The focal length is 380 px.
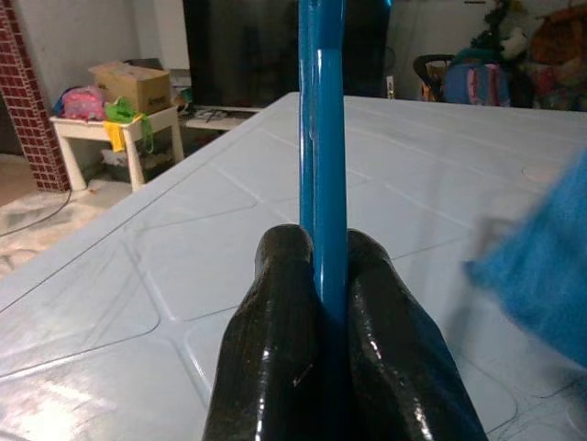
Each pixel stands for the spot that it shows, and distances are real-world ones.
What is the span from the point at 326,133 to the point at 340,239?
0.078 ft

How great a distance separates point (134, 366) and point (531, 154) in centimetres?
48.5

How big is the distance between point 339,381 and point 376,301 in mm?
16

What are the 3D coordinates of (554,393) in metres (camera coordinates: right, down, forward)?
(0.114, 0.077, 0.163)

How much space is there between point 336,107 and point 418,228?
228 mm

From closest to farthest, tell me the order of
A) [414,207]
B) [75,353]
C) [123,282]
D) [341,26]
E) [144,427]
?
[341,26] < [144,427] < [75,353] < [123,282] < [414,207]

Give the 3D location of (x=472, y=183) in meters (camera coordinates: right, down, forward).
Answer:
(0.178, -0.036, 0.373)

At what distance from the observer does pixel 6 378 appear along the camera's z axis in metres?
0.17

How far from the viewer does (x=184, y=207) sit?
32.1 centimetres

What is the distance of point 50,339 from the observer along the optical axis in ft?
0.62

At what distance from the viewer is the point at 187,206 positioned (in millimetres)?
323

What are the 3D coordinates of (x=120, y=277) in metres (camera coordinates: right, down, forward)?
(-0.111, 0.037, 0.234)

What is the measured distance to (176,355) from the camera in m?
0.18

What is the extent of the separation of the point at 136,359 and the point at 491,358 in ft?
0.57

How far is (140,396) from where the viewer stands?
0.16 meters

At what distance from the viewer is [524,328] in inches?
7.66

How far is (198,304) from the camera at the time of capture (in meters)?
0.21

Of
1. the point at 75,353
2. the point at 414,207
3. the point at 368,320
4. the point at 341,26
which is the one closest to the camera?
the point at 368,320

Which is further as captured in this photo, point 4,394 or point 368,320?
point 4,394

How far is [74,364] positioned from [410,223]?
24.2 centimetres

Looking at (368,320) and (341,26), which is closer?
(368,320)

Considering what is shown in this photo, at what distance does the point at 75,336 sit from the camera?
19.1 cm

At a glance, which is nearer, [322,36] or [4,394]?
[322,36]
